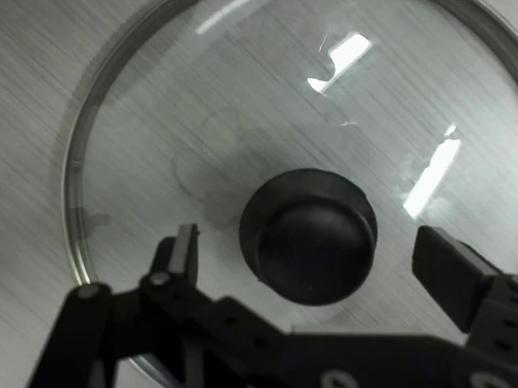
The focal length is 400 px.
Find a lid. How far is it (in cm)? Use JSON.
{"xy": [386, 92], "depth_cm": 19.2}
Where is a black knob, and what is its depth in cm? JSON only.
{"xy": [309, 227], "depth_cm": 15.6}
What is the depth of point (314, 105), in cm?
19.7
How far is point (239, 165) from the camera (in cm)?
20.7
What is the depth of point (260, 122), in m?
0.20
